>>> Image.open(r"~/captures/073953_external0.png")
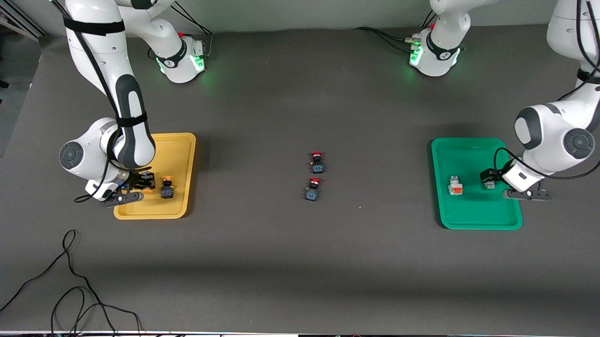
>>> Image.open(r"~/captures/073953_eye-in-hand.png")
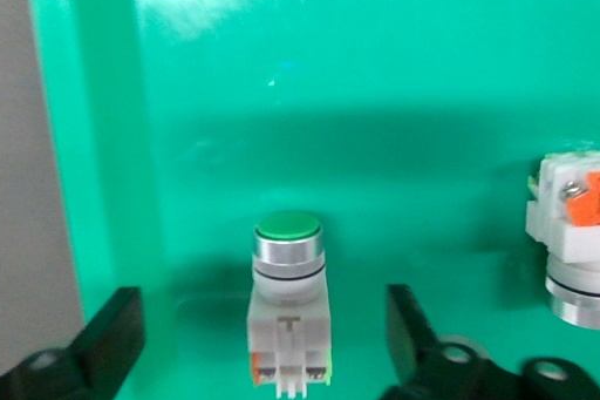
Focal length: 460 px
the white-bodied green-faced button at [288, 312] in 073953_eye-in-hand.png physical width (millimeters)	30
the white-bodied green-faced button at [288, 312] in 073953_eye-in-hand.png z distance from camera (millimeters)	164
